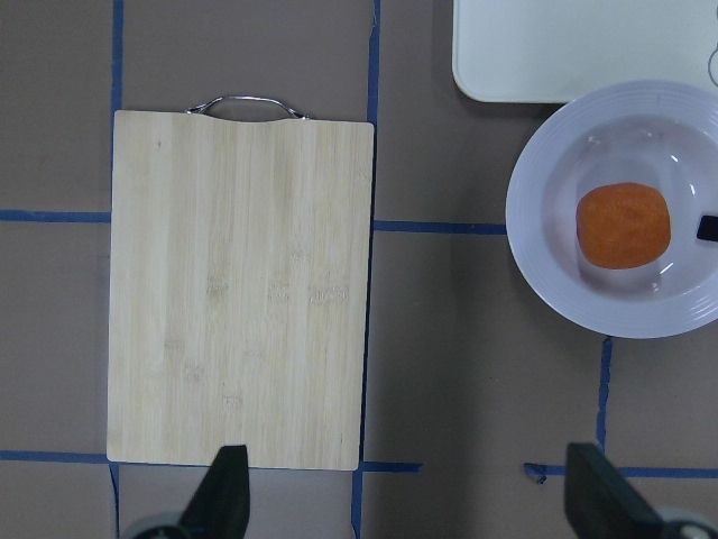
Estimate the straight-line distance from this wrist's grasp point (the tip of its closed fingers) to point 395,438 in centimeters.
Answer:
36.9

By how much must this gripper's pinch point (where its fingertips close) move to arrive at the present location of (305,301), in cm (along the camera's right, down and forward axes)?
(-6.8, -2.7, 33.6)

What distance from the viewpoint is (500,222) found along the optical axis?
1.651 ft

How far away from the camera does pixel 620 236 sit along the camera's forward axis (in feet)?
1.457

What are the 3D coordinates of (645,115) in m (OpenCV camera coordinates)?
(0.252, -0.137, 0.463)

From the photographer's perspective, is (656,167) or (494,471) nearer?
(656,167)

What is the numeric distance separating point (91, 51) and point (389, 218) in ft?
1.053

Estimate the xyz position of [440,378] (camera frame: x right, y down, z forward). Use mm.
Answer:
(75, 108, 509)

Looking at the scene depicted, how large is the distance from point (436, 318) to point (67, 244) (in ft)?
1.185

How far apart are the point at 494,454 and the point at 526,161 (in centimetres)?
28.5

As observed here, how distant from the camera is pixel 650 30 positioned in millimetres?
496

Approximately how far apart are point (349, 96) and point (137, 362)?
0.324 metres

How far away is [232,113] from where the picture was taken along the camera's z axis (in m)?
0.489

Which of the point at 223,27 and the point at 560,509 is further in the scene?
the point at 560,509

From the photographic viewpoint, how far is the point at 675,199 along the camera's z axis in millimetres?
488

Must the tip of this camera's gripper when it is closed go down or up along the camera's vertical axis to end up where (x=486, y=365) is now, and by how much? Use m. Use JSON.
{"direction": "down", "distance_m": 0.037}

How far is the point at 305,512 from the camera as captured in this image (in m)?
0.515

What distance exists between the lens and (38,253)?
0.495m

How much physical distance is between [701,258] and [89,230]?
58.0cm

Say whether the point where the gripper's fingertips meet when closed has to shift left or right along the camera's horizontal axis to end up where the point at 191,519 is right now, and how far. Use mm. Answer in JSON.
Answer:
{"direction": "left", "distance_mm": 49}

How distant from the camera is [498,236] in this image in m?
0.503

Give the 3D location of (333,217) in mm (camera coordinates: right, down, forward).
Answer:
(-29, -49, 493)

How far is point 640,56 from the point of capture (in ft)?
1.632

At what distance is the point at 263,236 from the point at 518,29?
31.1 cm
